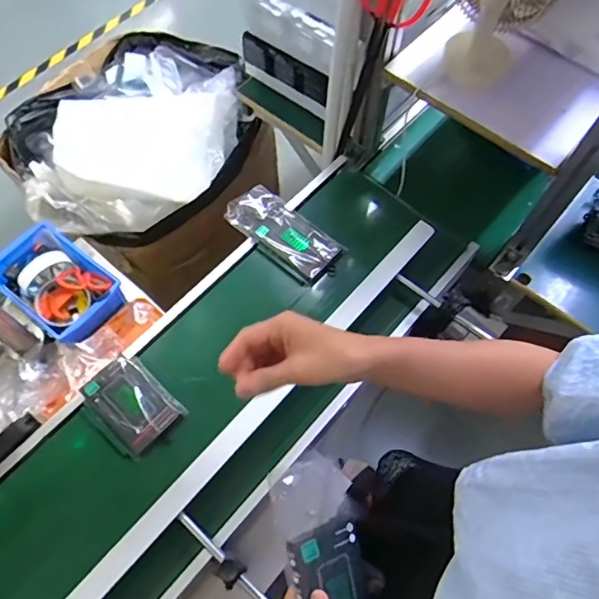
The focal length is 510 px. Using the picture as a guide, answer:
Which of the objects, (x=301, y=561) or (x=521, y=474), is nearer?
(x=521, y=474)

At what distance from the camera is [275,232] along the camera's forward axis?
823 mm

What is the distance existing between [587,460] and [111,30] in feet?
7.90

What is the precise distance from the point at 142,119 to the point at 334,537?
1.01 m

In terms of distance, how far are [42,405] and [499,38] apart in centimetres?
88.8

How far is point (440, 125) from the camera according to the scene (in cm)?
91.1

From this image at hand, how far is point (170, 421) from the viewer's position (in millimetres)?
695

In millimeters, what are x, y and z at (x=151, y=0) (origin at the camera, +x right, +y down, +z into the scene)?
(-655, -1323, 2257)

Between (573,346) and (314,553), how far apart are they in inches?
11.83

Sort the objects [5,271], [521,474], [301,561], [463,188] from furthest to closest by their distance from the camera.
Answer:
1. [463,188]
2. [5,271]
3. [301,561]
4. [521,474]

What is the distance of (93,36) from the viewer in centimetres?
210.3

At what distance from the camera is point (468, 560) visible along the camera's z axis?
0.39m

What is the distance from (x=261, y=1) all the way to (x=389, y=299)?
55.4 centimetres

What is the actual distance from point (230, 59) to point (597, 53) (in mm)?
861

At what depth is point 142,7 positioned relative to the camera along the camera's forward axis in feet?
7.45

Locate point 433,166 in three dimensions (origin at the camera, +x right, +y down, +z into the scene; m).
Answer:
(0.268, -0.267, 1.021)

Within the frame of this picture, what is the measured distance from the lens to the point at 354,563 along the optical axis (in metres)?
0.48

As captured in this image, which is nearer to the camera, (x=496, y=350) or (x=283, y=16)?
(x=496, y=350)

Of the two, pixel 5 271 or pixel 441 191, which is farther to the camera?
pixel 441 191

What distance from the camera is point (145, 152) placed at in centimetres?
113.8

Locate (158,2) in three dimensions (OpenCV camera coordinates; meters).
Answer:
(-0.623, -1.318, 2.262)

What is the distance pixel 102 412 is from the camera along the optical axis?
2.311 ft

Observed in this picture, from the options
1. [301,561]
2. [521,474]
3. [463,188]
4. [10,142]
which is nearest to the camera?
[521,474]
